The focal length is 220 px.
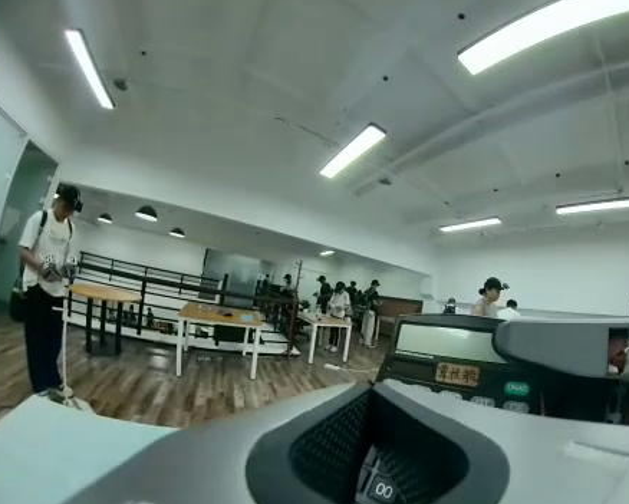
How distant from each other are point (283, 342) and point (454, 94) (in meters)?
4.526

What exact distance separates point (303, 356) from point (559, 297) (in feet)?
16.258

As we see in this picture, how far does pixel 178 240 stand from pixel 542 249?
9418 mm

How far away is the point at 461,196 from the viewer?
3.398m

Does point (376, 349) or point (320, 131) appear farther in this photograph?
point (376, 349)

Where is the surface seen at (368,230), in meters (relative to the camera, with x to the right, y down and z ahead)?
(1.134, -0.478, 4.562)

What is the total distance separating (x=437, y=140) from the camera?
7.861 ft

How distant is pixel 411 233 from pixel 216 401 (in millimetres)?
5023

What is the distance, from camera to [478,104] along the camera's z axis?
5.776ft

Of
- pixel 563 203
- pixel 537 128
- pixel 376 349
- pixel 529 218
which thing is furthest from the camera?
pixel 376 349

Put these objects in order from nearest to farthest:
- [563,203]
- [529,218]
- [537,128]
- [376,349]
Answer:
[537,128] < [563,203] < [529,218] < [376,349]

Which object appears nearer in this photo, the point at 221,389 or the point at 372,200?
the point at 221,389

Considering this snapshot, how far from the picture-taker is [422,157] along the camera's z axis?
2808 millimetres

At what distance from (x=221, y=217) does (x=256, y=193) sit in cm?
69.9

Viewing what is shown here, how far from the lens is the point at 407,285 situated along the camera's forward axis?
18.514 ft

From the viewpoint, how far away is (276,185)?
3915 millimetres

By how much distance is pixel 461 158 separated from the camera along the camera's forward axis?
103.19 inches

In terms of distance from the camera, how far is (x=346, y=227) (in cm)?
438.8

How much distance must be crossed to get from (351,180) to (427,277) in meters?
3.282

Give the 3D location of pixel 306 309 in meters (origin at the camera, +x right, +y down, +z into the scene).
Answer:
(-0.193, 1.220, 4.597)

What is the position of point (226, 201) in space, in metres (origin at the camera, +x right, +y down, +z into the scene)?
(-1.455, -0.826, 3.598)

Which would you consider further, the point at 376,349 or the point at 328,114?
the point at 376,349

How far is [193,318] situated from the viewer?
2.334 metres
